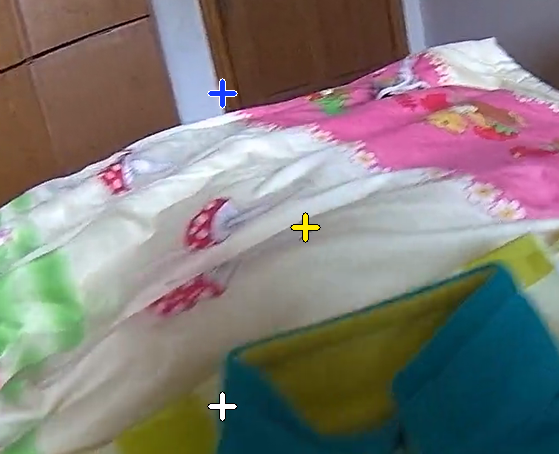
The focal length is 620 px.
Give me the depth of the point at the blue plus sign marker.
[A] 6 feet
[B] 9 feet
[B]
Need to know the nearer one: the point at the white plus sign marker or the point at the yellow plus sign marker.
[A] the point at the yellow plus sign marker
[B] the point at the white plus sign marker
[B]
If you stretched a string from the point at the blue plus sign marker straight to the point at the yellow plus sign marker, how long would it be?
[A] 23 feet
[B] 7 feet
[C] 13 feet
[B]
